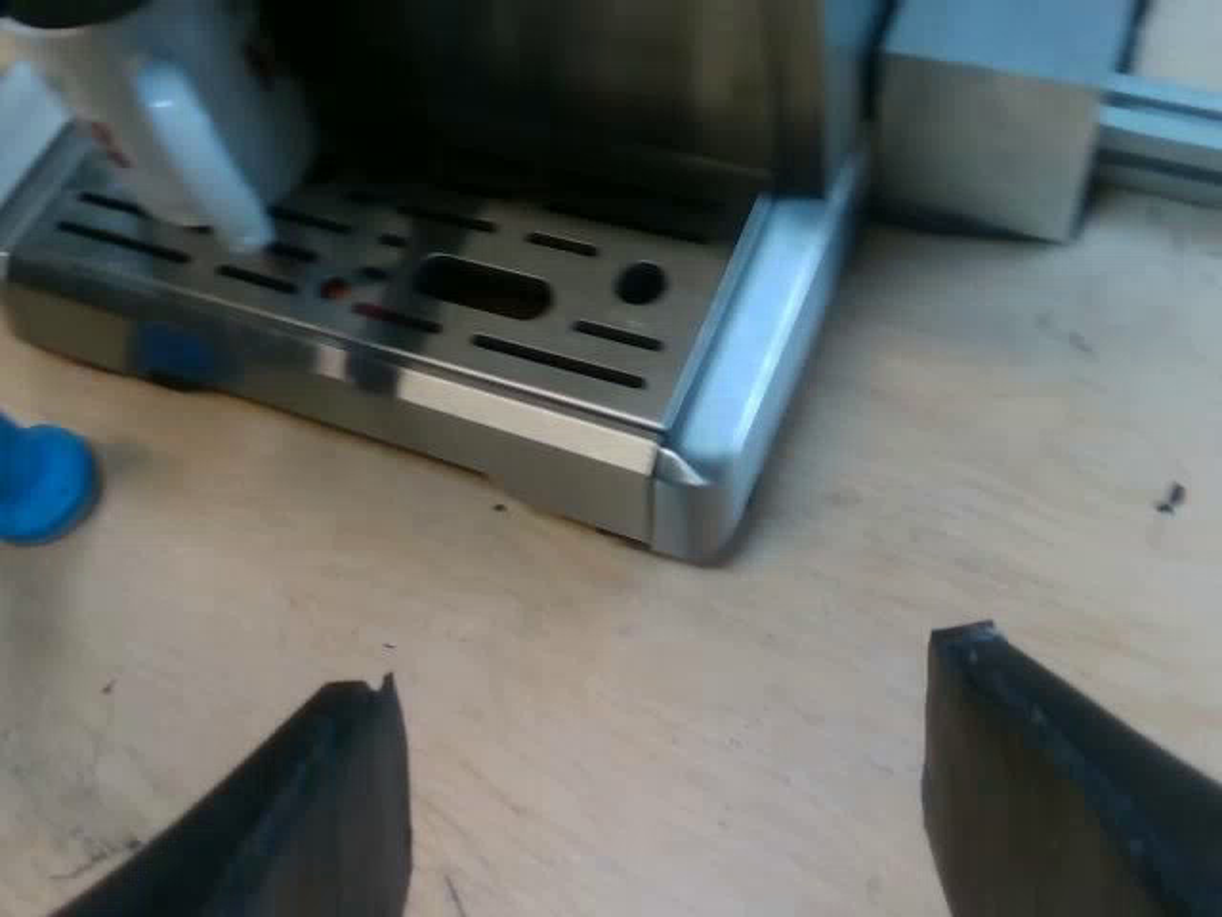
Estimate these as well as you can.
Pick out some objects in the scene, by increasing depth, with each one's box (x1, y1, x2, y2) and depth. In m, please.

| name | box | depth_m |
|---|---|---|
| white mug | [4, 0, 317, 250] | 0.370 |
| silver metal box | [876, 0, 1136, 241] | 0.414 |
| silver coffee machine | [0, 0, 886, 562] | 0.418 |
| blue plastic object | [0, 415, 99, 544] | 0.455 |

